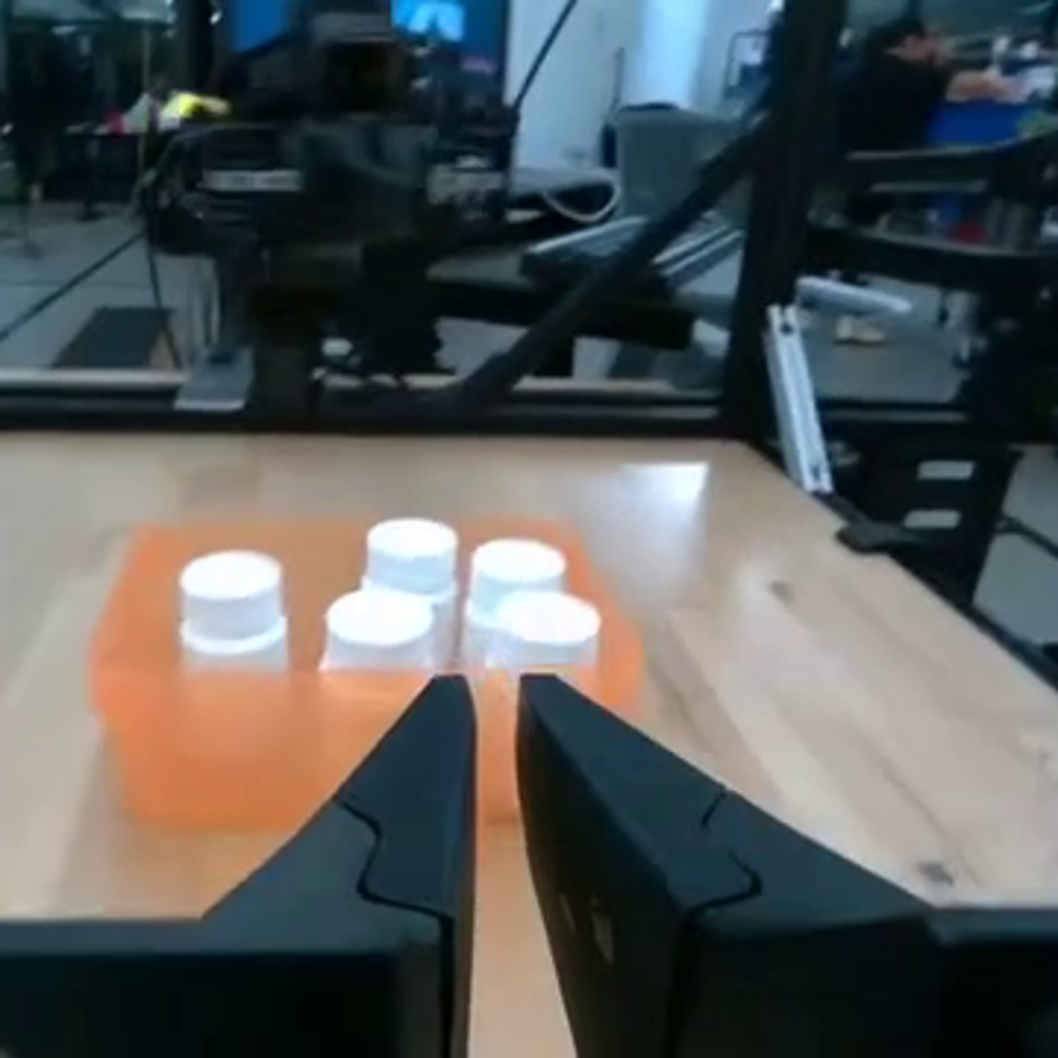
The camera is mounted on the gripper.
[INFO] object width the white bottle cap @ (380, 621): 3cm
